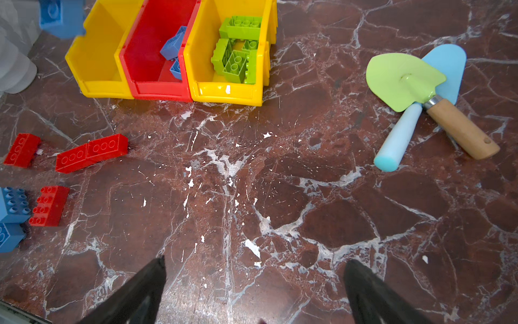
If the image were mistakenly rotated a full 360 degrees, which side of centre would the studs-up red brick near (103, 149) land on, right or left?
left
If the studs-up red brick near (103, 149) and the green lego near (220, 57) were packed into a tray keeping their left-to-right order from the photo, which end would the green lego near (220, 57) go in, right or left?
right
If you convert top-origin pixel y to y-up coordinates using y' = height - y, which has the larger y', the studs-up red brick near (103, 149) or the green lego near (220, 57)?
the green lego
